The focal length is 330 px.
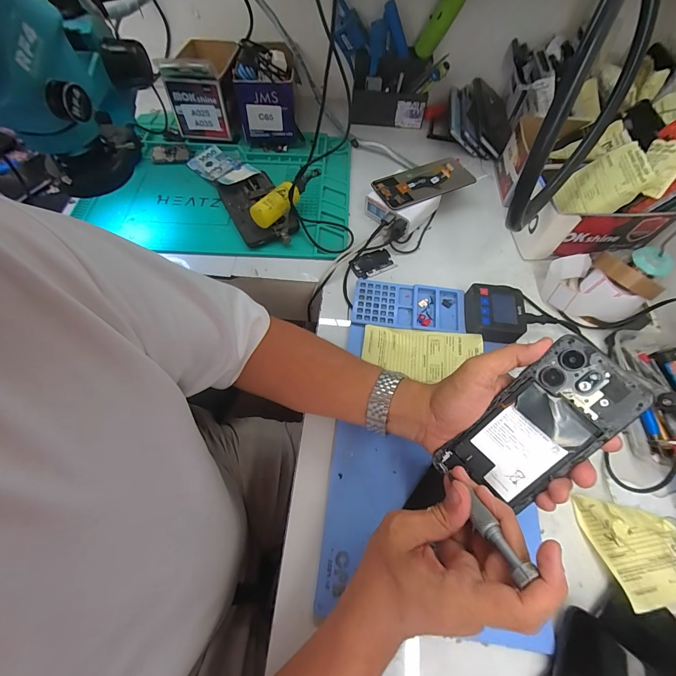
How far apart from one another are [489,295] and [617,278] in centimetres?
16.6

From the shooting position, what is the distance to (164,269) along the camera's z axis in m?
0.274

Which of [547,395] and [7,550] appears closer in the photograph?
[7,550]

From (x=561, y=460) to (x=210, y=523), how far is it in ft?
1.117

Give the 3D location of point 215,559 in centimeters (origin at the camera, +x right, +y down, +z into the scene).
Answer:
(-13.3, 24.1, 36.3)

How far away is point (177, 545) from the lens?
0.294 m

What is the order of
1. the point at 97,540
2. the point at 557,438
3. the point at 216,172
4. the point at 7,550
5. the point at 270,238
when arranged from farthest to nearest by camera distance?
the point at 216,172 → the point at 270,238 → the point at 557,438 → the point at 97,540 → the point at 7,550

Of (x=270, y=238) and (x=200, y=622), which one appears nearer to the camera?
(x=200, y=622)

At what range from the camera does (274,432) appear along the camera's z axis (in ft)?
1.895

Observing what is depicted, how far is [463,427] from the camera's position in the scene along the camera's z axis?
0.954 feet

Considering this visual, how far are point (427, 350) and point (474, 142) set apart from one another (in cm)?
42.2

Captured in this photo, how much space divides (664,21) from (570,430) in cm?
66.2

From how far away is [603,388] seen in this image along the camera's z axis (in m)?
0.263

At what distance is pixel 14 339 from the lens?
0.539 feet

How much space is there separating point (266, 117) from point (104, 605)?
0.662m

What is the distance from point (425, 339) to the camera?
432 mm

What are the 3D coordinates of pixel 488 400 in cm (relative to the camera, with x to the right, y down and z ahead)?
(12.7, 5.3, 28.4)

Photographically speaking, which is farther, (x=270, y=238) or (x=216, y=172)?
(x=216, y=172)

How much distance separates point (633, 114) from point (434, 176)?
29.9cm

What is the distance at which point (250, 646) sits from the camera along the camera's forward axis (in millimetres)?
472

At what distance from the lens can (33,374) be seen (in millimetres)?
172

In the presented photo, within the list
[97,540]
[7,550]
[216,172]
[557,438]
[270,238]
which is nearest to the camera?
[7,550]

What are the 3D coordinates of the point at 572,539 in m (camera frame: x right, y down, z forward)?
(0.245, 0.210, 0.348)
